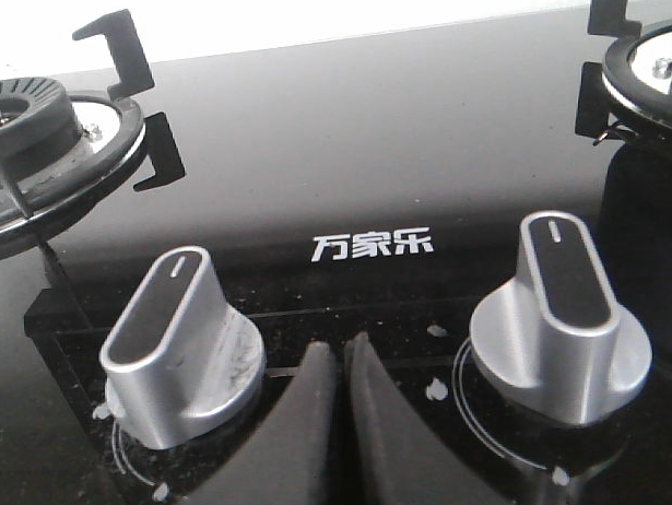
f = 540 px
**Distance from camera to the surface at <388, 316>: does it exceed 0.1 metres?**
Yes.

**What is the true 3D distance from the surface at <652, 394> to the surface at <83, 206>?**
0.260 metres.

**Is the separation between the surface at <652, 394> and the camera under 0.4 metres?**
Yes.

**Which one is closer to the lens, the surface at <92, 483> or the surface at <600, 82>, in this image?**
The surface at <92, 483>.

**The surface at <70, 224> is how far from the camera?**
0.266 metres.

